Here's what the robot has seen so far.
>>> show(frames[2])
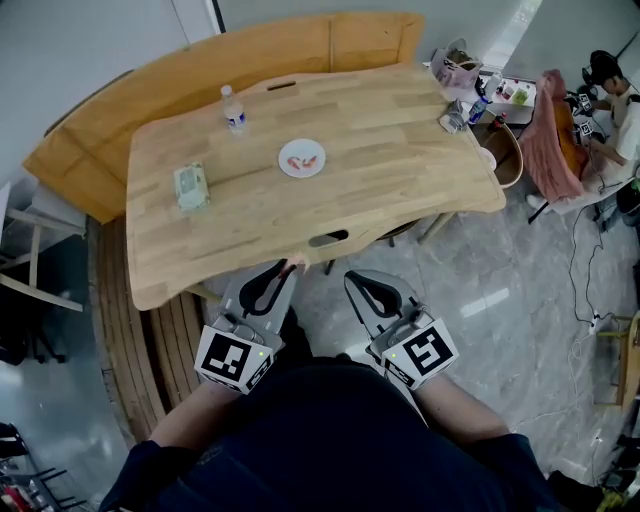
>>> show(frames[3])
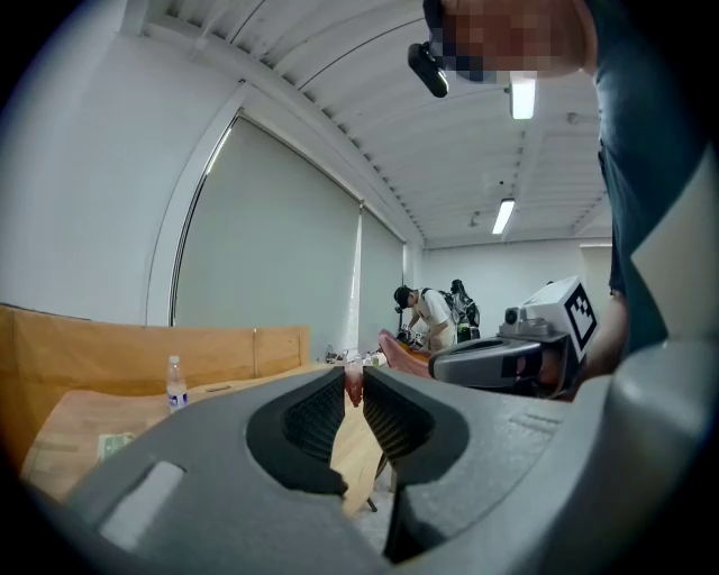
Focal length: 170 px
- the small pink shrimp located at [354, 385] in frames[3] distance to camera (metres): 0.1
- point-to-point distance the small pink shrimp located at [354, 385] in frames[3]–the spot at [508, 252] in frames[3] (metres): 5.1
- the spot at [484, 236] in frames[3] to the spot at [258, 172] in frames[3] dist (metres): 4.7
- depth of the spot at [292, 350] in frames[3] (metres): 1.0
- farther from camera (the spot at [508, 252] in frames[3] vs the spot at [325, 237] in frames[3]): spot at [508, 252] in frames[3]
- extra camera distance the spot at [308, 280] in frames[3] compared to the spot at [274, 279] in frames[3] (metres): 0.3
